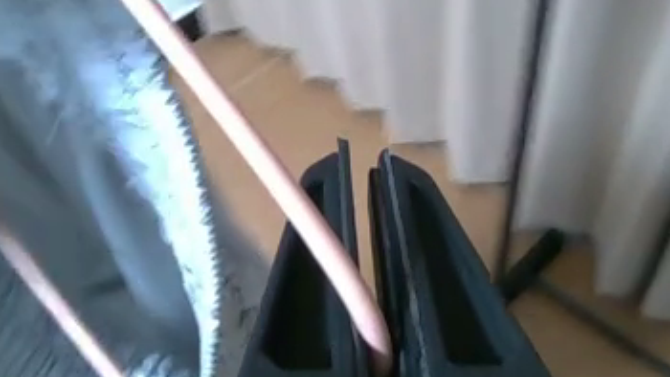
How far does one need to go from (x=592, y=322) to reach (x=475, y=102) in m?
0.425

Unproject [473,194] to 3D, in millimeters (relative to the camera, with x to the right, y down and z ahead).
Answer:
(282, 12, 1286)

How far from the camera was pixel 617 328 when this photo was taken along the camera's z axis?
106.3cm

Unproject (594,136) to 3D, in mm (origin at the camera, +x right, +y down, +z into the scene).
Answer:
(382, -76, 930)

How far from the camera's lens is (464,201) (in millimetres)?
1278

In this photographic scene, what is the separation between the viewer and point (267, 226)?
136.2 cm

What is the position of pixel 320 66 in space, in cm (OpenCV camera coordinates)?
(-3.3, -26.3, 133.9)

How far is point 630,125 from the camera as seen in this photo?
87.6 centimetres

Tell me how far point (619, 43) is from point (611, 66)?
0.040 m

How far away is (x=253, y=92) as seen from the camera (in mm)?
1589

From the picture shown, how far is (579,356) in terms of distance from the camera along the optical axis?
1.039 meters

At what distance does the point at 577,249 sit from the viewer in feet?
3.792

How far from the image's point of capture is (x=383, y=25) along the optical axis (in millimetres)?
1088

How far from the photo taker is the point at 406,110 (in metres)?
1.271
